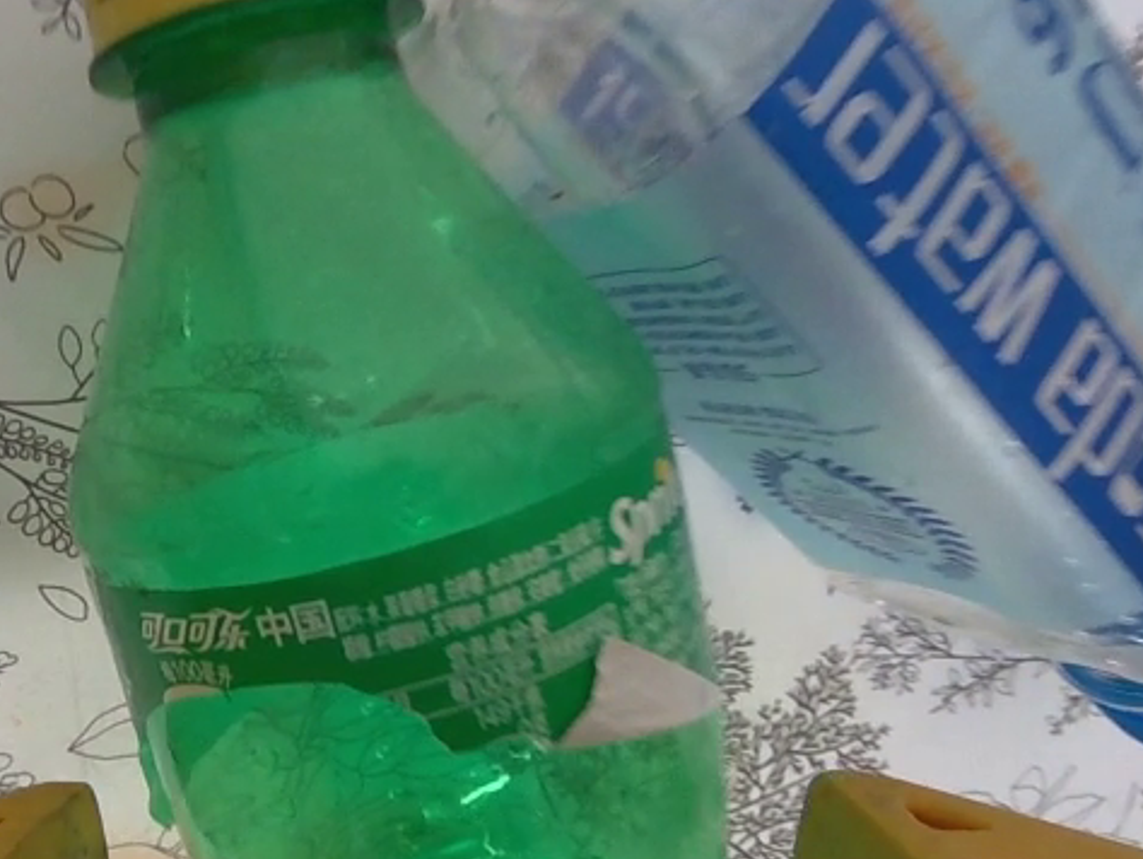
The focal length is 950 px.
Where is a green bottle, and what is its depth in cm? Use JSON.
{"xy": [372, 546], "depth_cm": 7.3}
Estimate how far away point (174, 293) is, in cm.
8.2
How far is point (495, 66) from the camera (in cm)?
8.9
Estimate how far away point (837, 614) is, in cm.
16.4
